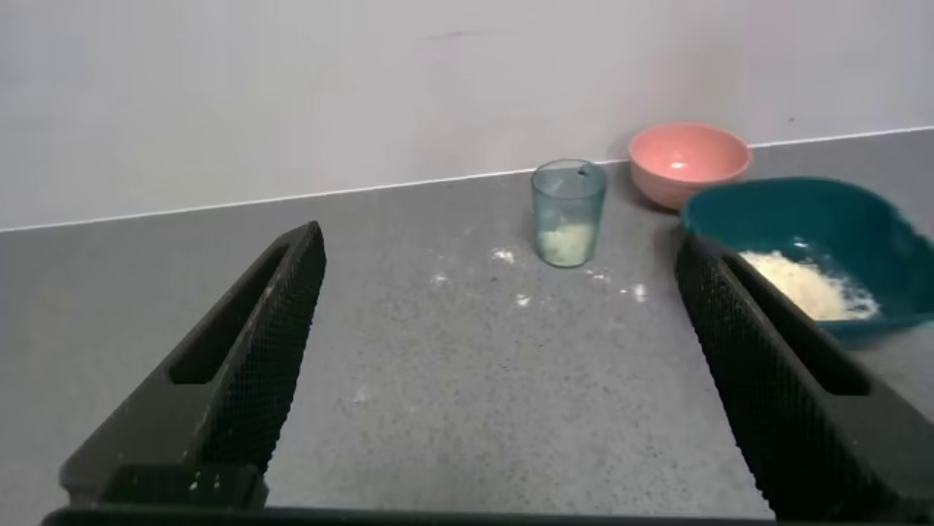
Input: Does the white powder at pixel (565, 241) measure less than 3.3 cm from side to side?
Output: no
